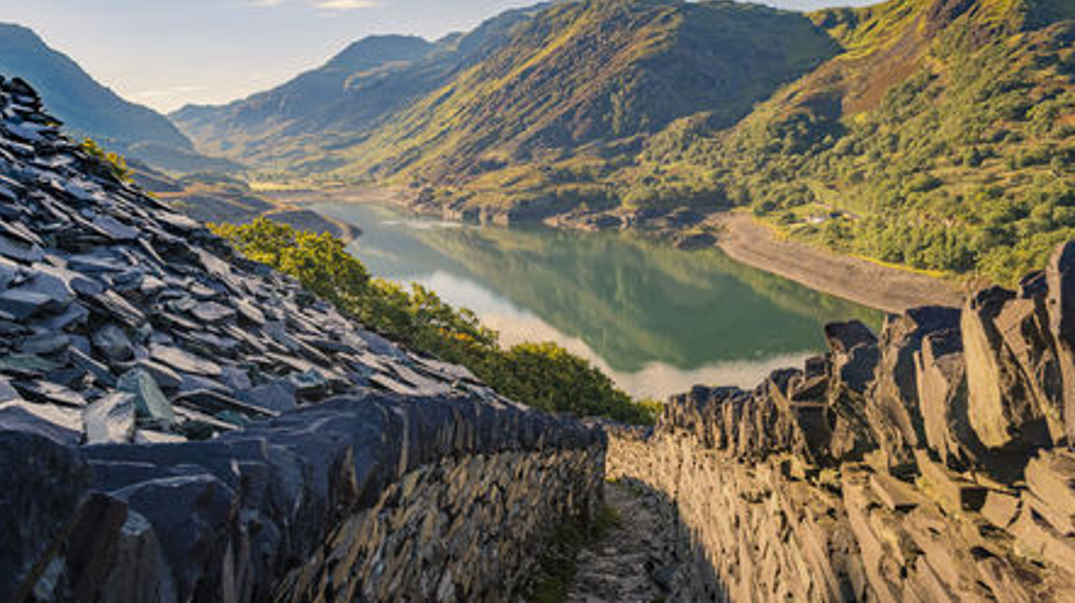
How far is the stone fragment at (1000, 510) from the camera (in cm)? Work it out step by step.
Endpoints: (984, 502), (1017, 515)
True size ≈ 19.7 cm
Apparent size = √((1017 - 984)² + (515 - 502)²) = 35 px
Focal length ≈ 650 px
Distance from the camera = focal length × true size / apparent size = 650 × 19.7 / 35 = 365.9 cm
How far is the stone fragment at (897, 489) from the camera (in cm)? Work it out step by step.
Endpoints: (873, 473), (912, 508)
True size ≈ 36.4 cm
Apparent size = √((912 - 873)² + (508 - 473)²) = 52 px
Distance from the camera = focal length × true size / apparent size = 650 × 36.4 / 52 = 455.0 cm
